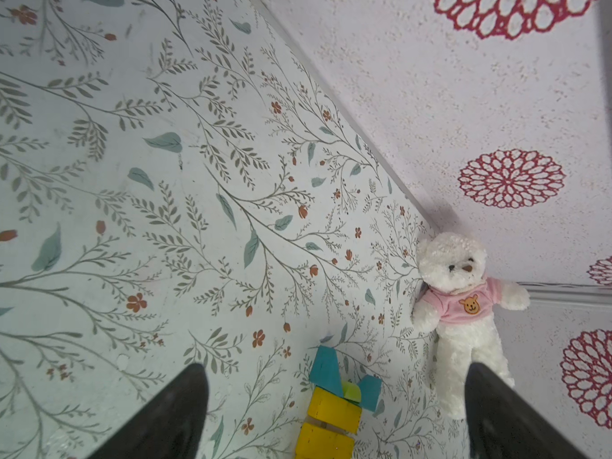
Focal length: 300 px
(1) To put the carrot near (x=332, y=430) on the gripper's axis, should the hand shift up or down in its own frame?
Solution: down
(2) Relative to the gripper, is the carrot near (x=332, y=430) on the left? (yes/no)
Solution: yes
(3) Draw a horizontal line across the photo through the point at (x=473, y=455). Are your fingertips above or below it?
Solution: above
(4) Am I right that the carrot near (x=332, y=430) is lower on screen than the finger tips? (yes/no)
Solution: yes
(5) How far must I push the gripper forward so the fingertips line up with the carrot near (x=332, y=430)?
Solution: around 160 mm
